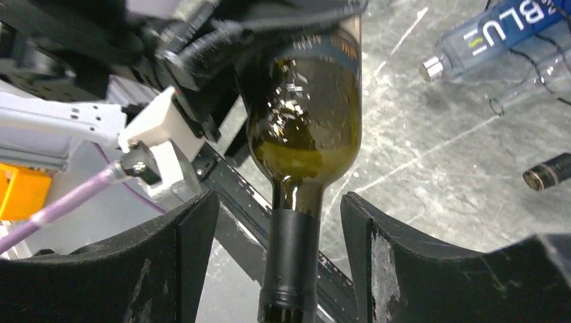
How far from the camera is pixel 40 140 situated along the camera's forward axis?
69.1 centimetres

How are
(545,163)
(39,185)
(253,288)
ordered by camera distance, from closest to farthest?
1. (545,163)
2. (253,288)
3. (39,185)

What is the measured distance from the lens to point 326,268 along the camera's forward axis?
46.5 cm

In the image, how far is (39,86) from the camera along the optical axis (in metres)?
0.241

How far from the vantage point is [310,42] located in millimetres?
177

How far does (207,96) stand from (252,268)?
0.385 m

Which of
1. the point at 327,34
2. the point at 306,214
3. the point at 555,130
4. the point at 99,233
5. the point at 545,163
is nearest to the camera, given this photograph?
the point at 306,214

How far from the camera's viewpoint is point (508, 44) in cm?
37.5

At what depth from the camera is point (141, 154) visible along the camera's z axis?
0.174 meters

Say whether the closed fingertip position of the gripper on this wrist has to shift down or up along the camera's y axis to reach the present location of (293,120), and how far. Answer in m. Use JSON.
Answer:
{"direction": "up", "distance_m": 0.041}

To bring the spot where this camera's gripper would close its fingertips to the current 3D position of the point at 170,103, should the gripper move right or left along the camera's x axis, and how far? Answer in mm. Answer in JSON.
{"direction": "left", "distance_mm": 72}

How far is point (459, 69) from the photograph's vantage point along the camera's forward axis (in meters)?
0.394

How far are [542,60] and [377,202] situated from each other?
310mm

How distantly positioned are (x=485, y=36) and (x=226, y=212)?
1.584ft

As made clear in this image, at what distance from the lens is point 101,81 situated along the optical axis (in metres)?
0.249

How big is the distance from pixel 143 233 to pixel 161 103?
0.122 m

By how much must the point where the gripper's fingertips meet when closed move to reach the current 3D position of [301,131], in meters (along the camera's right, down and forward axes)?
(0.012, -0.035, 0.018)

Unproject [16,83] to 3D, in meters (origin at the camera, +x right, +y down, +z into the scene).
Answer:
(-0.231, -0.064, 0.244)

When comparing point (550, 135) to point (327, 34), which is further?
point (550, 135)

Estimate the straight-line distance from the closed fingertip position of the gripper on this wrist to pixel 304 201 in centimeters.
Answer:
1.8

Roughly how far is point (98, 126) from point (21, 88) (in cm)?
19.0

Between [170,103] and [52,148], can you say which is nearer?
[170,103]

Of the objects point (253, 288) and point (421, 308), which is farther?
point (253, 288)

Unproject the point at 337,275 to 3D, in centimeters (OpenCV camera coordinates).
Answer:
(7.4, 18.1, 45.7)

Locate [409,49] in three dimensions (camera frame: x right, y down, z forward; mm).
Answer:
(200, -186, 488)

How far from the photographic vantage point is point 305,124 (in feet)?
0.549

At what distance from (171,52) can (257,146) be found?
0.224 ft
